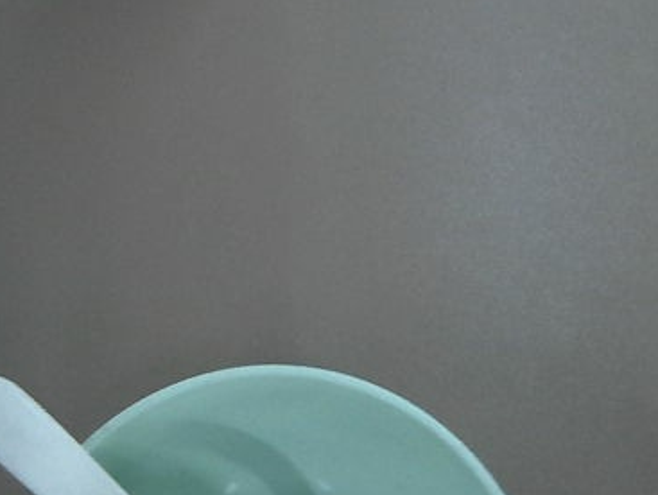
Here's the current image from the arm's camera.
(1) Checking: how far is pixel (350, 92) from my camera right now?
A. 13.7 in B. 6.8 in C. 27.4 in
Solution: A.
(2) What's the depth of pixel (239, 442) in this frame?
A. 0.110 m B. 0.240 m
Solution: B.
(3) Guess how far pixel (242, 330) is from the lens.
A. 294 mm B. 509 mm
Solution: A.
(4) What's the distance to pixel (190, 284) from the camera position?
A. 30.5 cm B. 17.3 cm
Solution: A.
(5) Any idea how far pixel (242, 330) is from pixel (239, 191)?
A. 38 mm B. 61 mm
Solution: B.
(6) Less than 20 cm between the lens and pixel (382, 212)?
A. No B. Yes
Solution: A.
